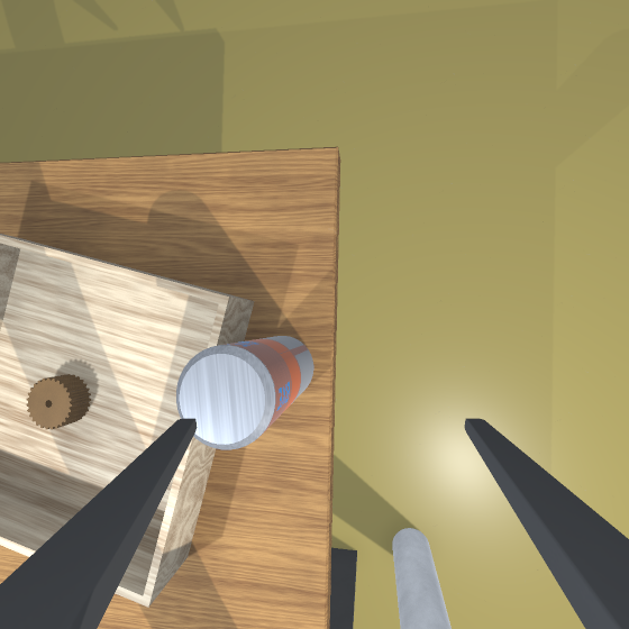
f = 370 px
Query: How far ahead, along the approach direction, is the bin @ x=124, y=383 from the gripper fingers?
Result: Roughly 19.2 cm.
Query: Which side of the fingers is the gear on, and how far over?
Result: Left by 22.8 cm.
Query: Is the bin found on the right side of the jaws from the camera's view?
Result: No.
